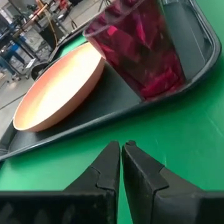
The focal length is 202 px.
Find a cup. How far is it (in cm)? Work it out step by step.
Pixel: (141, 47)
Edge pixels: (116, 71), (165, 27)
Apparent size = √((165 − 116)² + (71 − 27)²) = 66 px
Actual size ≈ 6.9 cm
Depth = focal length × actual size ÷ apparent size = 202 × 6.9 ÷ 66 = 21.1 cm
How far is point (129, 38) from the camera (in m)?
0.200
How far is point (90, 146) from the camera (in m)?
0.274
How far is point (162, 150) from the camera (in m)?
0.202
